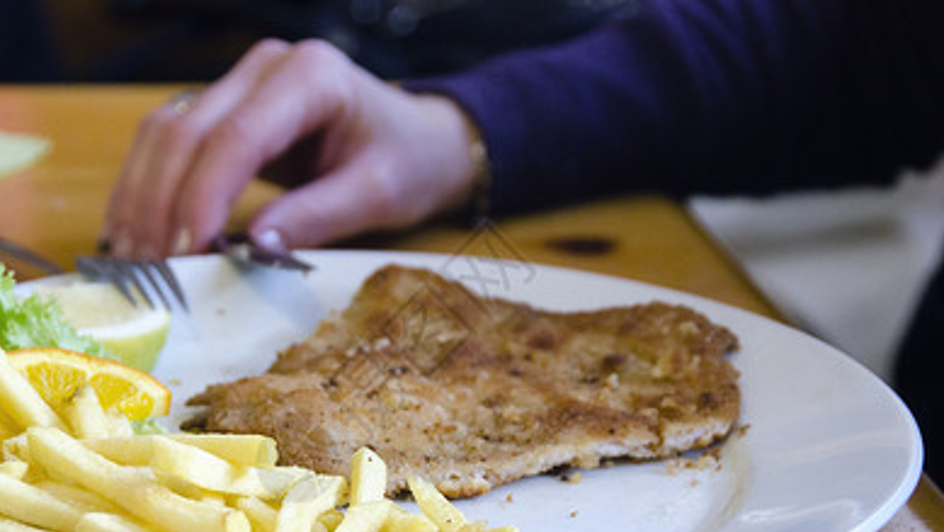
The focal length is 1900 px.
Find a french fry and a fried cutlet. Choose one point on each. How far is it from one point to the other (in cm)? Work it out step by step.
French fry: pixel (144, 494), depth: about 46.6 cm
Fried cutlet: pixel (486, 387), depth: about 57.8 cm
Gap across the image: about 9.3 cm
Depth gap = 57.8 - 46.6 = 11.2 cm
Distance = sqrt(gap across the image^2 + depth gap^2) = sqrt(9.3^2 + 11.2^2) = 14.6 cm
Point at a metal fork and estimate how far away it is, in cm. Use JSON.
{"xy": [137, 280], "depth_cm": 64.6}
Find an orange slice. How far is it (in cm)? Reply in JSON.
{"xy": [54, 382], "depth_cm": 53.6}
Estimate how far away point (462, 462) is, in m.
0.54
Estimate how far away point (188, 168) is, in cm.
71.2
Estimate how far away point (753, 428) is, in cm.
56.7
